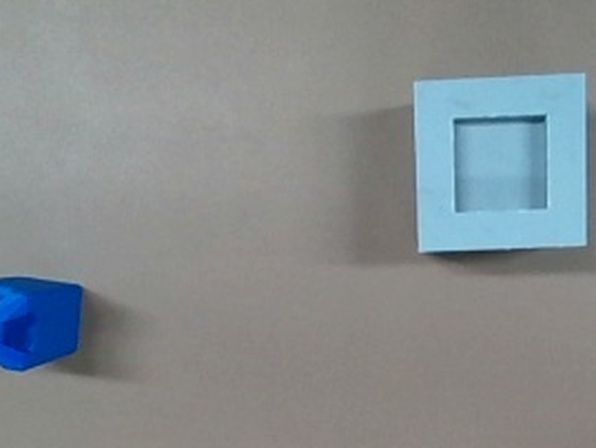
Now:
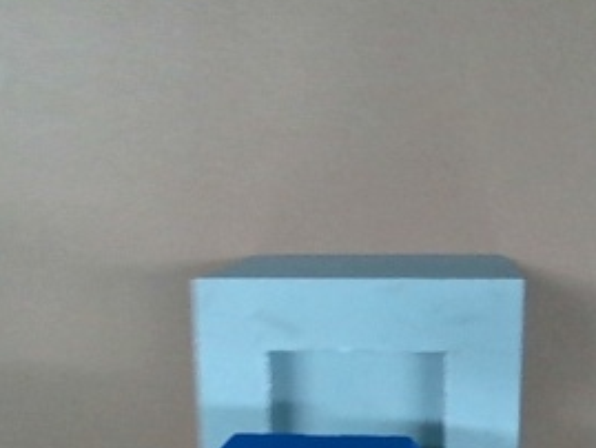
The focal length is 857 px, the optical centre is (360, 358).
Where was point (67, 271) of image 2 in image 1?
[302, 119]
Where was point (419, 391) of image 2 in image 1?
[529, 148]
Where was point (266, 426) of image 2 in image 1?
[452, 160]
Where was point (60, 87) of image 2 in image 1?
[300, 9]
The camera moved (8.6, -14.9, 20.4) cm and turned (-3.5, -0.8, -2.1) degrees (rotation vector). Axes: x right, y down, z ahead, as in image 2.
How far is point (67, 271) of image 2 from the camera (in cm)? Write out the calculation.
Match in image 1: (302, 119)
Lens distortion: small
Corrected for the turn = (302, 119) rotated by (3.5, 0.8, 2.1) degrees = (323, 60)
Parallax in x = 323 - 67 = 256 px
Pixels from centre = 323 - 360 = -37 px
Depth = (focal length * move right - pixels from centre * move ahead) / parallax = (857 * 8.6 - (-37) * 20.4) / 256 = (7370.2 - (-754.8)) / 256 = 8125 / 256 = 31.7 cm
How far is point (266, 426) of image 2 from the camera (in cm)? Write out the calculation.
Match in image 1: (452, 160)
Lens distortion: small
Corrected for the turn = (452, 160) rotated by (3.5, 0.8, 2.1) degrees = (474, 107)
Parallax in y = 107 - 426 = -319 px
Pixels from centre = 107 - 358 = -251 px
Depth = (focal length * move down - pixels from centre * move ahead) / parallax = (857 * (-14.9) - (-251) * 20.4) / (-319) = (-12769.3 - (-5120.4)) / (-319) = -7648.9 / (-319) = 24.0 cm
